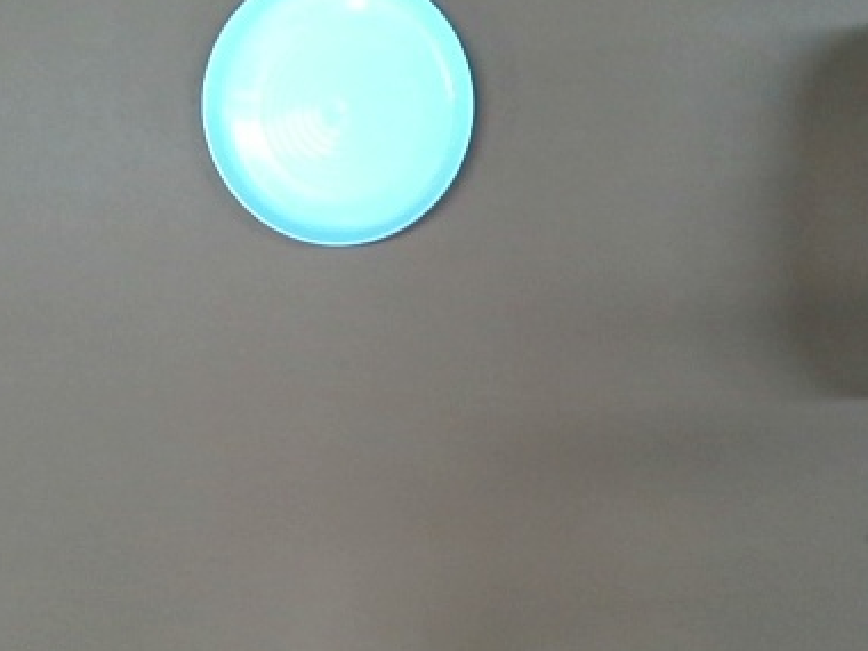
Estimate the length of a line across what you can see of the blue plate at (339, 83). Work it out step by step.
Physical size ≈ 18.6 cm
Edges: (204, 105), (473, 105)
Size in the image = 473 − 204 = 269 px
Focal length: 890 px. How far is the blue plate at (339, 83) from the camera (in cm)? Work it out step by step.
Distance = focal length × physical size ÷ size in the image = 890 × 18.6 ÷ 269 = 61.5 cm
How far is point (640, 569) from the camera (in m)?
0.679
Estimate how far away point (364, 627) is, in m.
0.698
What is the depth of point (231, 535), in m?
0.687
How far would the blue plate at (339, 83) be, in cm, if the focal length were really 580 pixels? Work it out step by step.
Distance = focal length × physical size ÷ size in the image = 580 × 18.6 ÷ 269 = 40.1 cm
